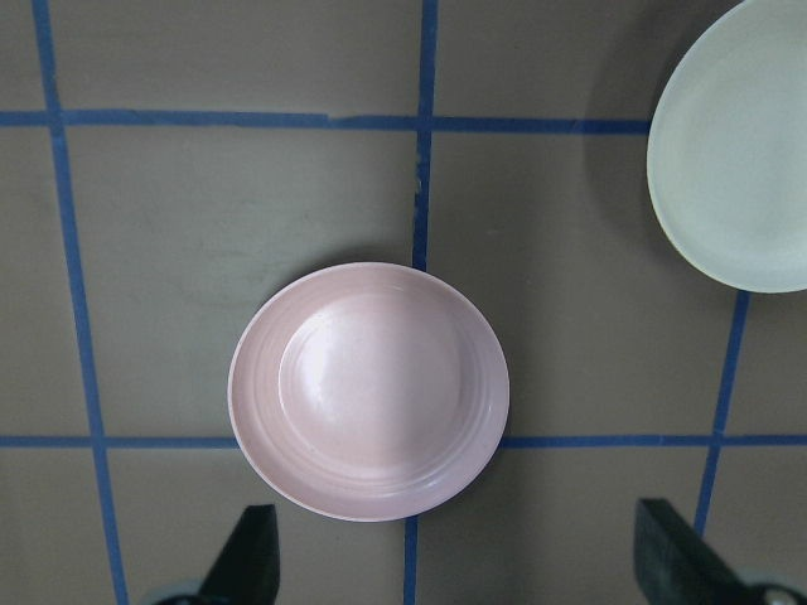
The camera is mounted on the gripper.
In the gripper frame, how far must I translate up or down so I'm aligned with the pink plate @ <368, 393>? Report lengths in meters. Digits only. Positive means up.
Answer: -0.041
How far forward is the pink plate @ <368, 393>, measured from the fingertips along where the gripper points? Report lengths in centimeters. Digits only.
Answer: 28.5
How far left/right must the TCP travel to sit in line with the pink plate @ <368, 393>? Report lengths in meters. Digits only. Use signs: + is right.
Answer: -0.042
